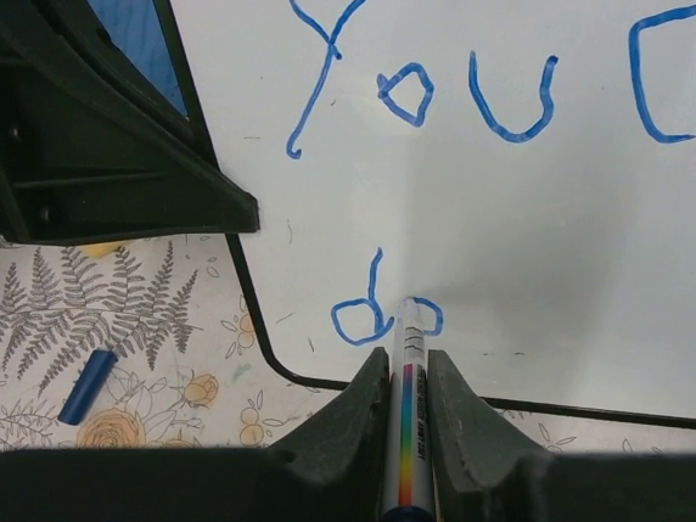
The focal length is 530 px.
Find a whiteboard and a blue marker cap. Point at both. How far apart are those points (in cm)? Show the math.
Whiteboard: at (643, 209), depth: about 17.6 cm
Blue marker cap: at (102, 359), depth: about 28.7 cm
Gap in the image plane: about 25.6 cm
Depth gap = 28.7 - 17.6 = 11.1 cm
Distance = sqrt(gap in the image plane^2 + depth gap^2) = sqrt(25.6^2 + 11.1^2) = 27.9 cm
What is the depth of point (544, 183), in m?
0.18
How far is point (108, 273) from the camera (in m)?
0.31
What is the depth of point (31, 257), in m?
0.32
